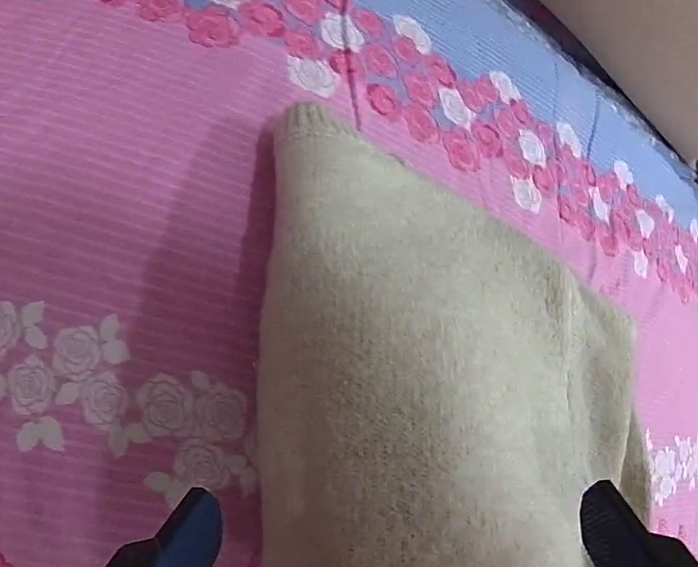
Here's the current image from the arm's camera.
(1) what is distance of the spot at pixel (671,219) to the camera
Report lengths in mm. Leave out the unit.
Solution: 568
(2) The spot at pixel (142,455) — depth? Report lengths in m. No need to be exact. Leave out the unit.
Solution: 0.20
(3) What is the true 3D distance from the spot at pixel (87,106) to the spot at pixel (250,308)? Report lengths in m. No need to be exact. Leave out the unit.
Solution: 0.14
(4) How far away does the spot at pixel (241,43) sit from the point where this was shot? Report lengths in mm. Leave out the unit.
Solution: 286
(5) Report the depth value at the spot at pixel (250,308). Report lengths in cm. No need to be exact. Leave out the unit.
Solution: 25
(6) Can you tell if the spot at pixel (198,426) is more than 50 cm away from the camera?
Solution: No
